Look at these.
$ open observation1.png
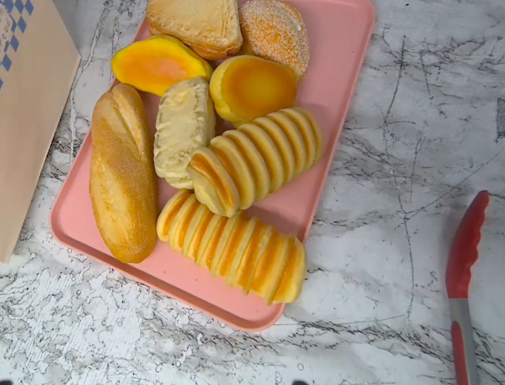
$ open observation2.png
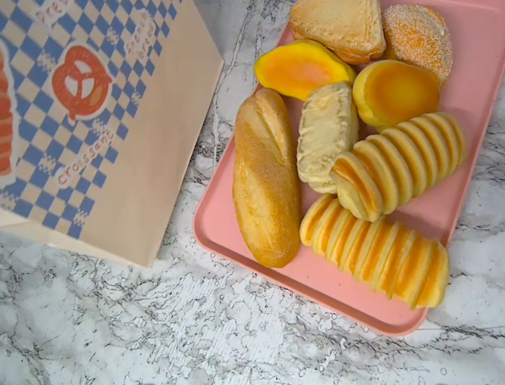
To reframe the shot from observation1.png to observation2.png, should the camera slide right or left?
left
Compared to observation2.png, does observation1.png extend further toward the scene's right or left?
right
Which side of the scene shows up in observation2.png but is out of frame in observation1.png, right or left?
left
